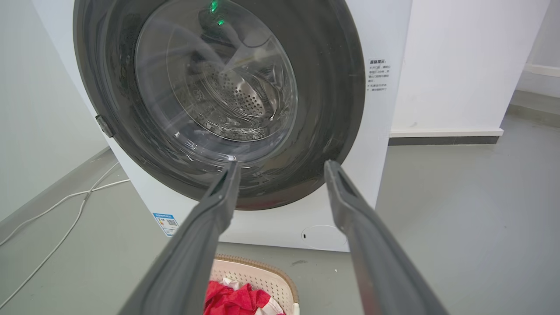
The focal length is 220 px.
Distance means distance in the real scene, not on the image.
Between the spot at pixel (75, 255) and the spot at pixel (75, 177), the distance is 0.57m.
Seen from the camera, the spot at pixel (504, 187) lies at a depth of 0.75m.
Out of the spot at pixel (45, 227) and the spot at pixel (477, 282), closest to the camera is the spot at pixel (477, 282).
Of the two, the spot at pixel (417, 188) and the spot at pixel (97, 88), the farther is the spot at pixel (417, 188).
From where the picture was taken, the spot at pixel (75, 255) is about 0.75m away.
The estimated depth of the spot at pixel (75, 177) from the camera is 1.13m.
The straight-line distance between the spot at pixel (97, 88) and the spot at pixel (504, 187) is 1.24m.
